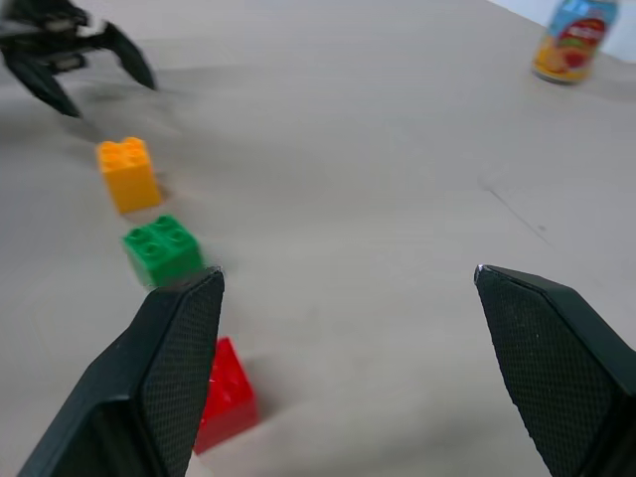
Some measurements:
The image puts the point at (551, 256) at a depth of 0.257 m.
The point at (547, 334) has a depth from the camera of 0.071 m.
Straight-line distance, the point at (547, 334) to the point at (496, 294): 0.020 m.
